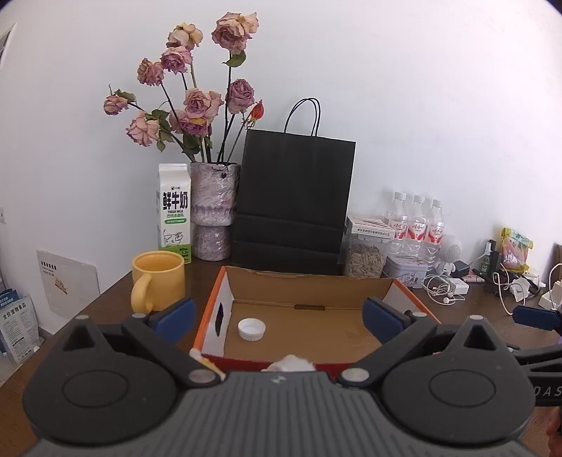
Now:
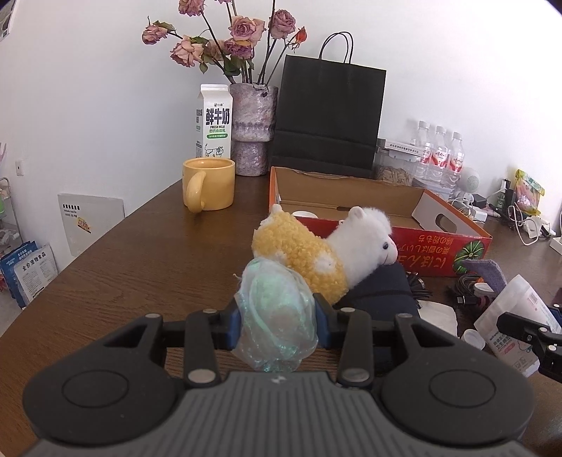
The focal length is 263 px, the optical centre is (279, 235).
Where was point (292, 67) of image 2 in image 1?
[252, 144]
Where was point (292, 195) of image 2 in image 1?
[245, 294]
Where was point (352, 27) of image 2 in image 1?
[319, 92]
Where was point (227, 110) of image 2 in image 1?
[184, 193]
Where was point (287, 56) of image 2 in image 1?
[249, 131]
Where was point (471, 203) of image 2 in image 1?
[452, 273]
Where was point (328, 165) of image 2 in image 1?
[292, 250]
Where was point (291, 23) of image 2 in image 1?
[248, 94]
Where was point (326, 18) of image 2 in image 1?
[294, 82]
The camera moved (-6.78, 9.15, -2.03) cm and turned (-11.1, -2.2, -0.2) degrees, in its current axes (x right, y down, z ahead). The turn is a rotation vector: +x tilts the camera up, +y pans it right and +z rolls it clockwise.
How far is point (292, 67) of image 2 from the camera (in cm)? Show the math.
Same point in image 1: (252, 144)
Lens distortion: too large to triangulate
Depth ≈ 54.4 cm
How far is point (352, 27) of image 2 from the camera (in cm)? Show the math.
Same point in image 1: (319, 92)
Lens distortion: too large to triangulate
Depth ≈ 55.2 cm
